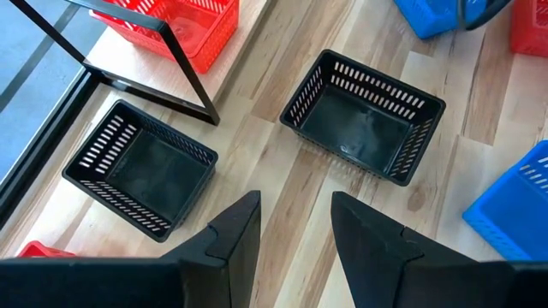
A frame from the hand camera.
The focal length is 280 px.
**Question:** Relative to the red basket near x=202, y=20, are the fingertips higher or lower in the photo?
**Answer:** In the photo, the fingertips appear lower than the red basket near x=202, y=20.

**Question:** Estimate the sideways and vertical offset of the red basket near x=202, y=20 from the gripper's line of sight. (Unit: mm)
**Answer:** Correction is 119 millimetres left and 106 millimetres up.

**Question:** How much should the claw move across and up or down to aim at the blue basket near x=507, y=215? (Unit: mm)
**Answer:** I'd say 262 millimetres right and 120 millimetres down.

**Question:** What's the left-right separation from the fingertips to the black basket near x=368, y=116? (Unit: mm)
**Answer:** From here, 113 millimetres right.

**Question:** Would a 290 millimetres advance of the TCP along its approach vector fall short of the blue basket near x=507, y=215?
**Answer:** no

